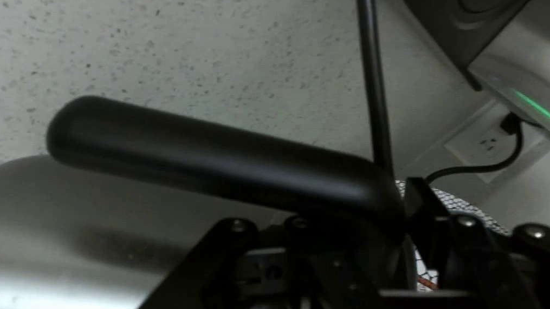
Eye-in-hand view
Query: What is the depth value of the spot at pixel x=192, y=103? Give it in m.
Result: Looks like 0.241 m.
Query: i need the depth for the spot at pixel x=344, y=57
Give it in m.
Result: Somewhere near 0.298 m.
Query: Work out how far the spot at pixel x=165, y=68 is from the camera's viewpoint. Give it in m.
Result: I'd say 0.212 m.
